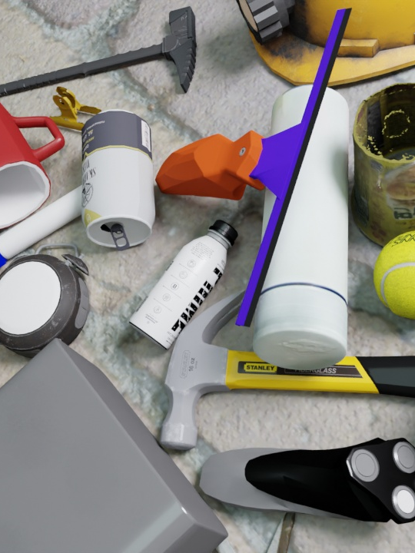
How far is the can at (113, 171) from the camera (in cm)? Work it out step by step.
Edges: (118, 109), (117, 250)
Physical size parallel to the image plane ~ 12.6 cm
Size in the image = sqrt((118 - 117)**2 + (250 - 109)**2) = 141 px
Focal length ~ 710 px
Depth = focal length * physical size / size in the image = 710 * 12.6 / 141 = 63.4 cm
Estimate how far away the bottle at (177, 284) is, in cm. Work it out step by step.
Edges: (230, 224), (147, 336)
Physical size parallel to the image plane ~ 11.6 cm
Size in the image = sqrt((230 - 147)**2 + (336 - 224)**2) = 139 px
Depth = focal length * physical size / size in the image = 710 * 11.6 / 139 = 59.3 cm
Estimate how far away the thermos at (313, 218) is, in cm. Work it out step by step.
Edges: (304, 85), (300, 370)
Physical size parallel to the image plane ~ 22.0 cm
Size in the image = sqrt((304 - 300)**2 + (370 - 85)**2) = 285 px
Depth = focal length * physical size / size in the image = 710 * 22.0 / 285 = 54.8 cm
